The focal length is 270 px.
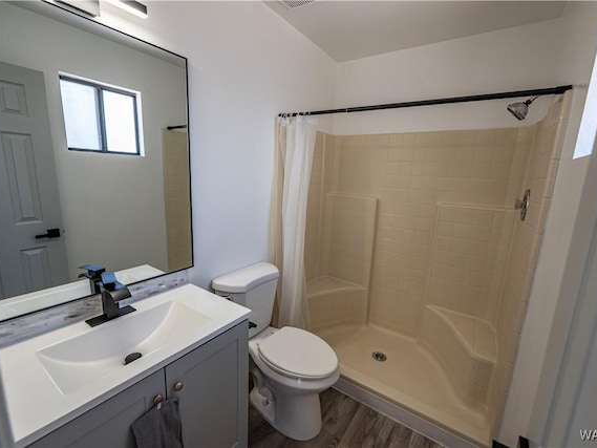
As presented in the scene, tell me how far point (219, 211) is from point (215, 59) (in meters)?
0.81

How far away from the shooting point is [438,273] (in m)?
2.13

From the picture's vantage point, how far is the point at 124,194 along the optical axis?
1.20 m

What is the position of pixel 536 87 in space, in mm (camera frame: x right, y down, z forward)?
(1528, -874, 1685)

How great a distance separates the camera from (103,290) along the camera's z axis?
106 centimetres

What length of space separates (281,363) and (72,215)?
115cm

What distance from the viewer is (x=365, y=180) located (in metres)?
2.39

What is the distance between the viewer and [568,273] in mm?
454

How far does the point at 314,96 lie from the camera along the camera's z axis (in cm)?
217

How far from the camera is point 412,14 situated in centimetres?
162

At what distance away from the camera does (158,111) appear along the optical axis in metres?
1.26

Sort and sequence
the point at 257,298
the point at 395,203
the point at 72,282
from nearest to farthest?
the point at 72,282 < the point at 257,298 < the point at 395,203

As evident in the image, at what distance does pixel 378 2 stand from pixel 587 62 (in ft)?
3.47

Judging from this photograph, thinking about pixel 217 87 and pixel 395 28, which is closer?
pixel 217 87

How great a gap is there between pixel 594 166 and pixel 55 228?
1506mm

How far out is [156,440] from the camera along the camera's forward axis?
86 cm

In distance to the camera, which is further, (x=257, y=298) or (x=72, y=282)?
(x=257, y=298)

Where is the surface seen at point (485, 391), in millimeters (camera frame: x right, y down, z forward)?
(1147, 1028, 1619)

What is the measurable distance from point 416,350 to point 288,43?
2538 millimetres

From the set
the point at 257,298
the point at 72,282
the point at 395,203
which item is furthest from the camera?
the point at 395,203

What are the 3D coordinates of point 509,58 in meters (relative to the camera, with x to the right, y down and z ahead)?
(1.40, -1.10, 1.75)

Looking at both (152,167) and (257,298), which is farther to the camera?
(257,298)

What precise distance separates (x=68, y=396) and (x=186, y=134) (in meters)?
1.09
